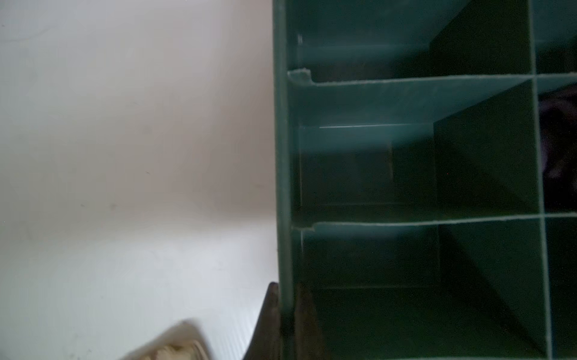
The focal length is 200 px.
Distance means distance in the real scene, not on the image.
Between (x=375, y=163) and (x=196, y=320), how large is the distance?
0.187m

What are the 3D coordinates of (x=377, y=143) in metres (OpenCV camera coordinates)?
(0.068, -0.026, 0.154)

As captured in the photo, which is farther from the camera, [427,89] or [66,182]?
[66,182]

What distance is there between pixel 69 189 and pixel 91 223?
0.115 ft

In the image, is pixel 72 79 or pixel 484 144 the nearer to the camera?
pixel 484 144

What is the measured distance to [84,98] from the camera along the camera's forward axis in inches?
7.08

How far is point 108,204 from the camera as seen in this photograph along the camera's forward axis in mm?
174

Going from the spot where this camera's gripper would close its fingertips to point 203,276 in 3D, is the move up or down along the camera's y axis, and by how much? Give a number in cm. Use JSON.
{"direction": "down", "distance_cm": 2.4}

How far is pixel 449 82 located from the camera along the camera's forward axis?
95mm

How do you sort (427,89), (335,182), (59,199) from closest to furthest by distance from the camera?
(427,89)
(335,182)
(59,199)

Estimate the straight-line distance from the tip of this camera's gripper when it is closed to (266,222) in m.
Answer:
0.077

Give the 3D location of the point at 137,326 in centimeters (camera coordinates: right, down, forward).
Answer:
(-12.7, 11.5, 16.8)

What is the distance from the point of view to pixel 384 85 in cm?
9.5

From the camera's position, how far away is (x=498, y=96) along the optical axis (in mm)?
105

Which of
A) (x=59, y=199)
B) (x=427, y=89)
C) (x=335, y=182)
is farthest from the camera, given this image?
(x=59, y=199)

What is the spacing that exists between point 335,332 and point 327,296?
1.41 inches

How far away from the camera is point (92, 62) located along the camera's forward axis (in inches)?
7.14

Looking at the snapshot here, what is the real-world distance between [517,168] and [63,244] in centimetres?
32.3

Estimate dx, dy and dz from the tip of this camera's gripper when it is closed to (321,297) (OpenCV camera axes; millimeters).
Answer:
(24, 27, 48)

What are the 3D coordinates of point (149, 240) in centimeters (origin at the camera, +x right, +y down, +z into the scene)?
(-11.8, 4.8, 17.0)

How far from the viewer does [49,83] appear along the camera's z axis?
182 millimetres

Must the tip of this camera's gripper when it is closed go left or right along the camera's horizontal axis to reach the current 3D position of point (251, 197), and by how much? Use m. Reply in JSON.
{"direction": "left", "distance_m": 0.030}

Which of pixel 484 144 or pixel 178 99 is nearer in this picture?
pixel 484 144

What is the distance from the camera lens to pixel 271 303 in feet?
0.255

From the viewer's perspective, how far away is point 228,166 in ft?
0.559

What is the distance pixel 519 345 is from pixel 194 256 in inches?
8.04

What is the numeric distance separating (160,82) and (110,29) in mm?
69
